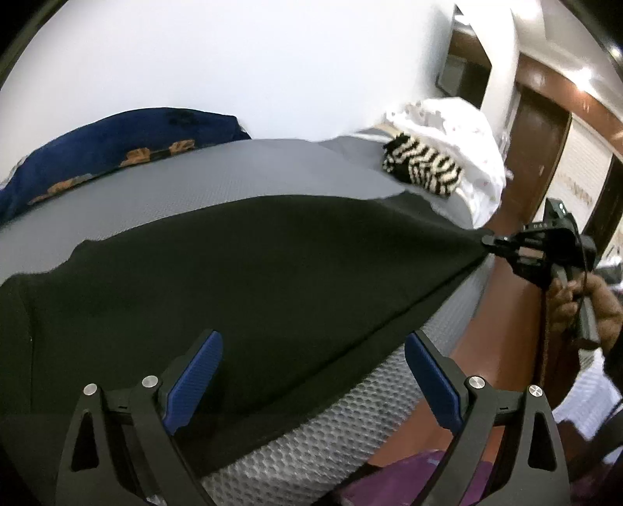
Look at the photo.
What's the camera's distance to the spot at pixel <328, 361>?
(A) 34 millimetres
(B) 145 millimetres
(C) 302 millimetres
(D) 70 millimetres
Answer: B
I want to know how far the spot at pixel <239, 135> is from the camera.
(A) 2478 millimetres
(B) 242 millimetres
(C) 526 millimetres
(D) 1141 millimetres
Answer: C
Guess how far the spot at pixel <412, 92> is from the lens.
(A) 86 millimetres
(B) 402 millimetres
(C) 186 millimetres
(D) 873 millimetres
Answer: D
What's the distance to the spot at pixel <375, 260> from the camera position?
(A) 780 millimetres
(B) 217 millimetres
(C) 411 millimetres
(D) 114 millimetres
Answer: B
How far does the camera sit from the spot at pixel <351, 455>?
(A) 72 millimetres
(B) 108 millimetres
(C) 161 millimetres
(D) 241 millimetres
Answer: B
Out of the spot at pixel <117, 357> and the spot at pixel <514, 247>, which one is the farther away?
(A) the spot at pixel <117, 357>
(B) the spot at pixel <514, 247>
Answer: B
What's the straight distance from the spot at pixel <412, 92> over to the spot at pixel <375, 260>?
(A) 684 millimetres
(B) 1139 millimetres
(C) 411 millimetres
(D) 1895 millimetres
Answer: B
